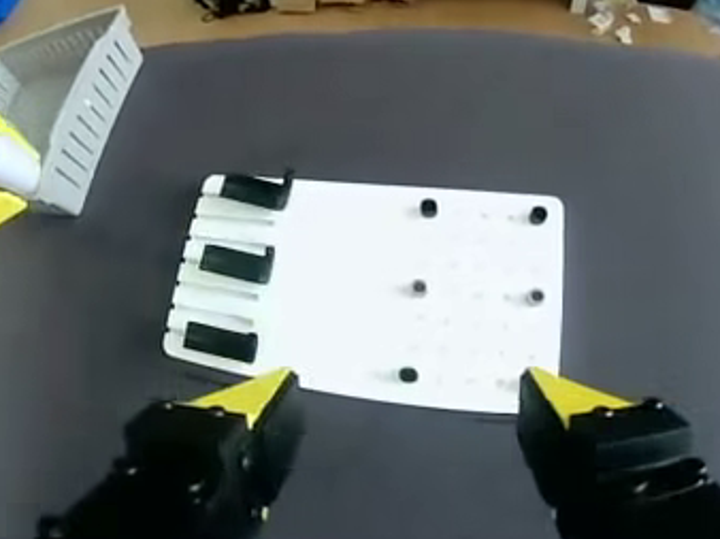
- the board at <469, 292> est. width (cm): 16.0
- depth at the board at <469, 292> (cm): 30.9
